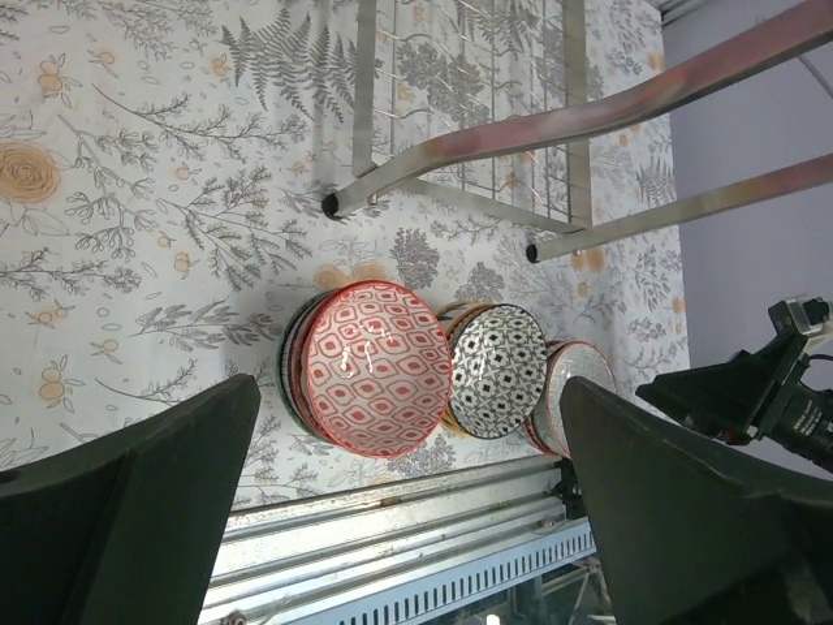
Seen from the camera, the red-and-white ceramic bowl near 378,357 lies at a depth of three hundred ninety-three millimetres.
